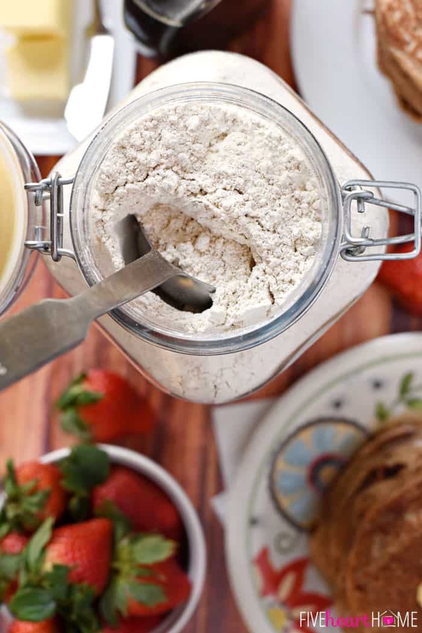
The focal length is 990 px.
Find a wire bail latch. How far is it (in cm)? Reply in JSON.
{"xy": [55, 216], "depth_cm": 37.8}
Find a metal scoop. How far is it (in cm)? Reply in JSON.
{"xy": [175, 286], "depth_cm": 38.1}
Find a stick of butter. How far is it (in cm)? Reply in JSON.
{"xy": [39, 69], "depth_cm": 50.9}
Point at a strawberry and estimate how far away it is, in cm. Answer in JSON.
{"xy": [103, 407], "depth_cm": 51.9}
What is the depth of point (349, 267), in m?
0.40
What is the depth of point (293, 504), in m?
0.54
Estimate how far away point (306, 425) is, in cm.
53.2
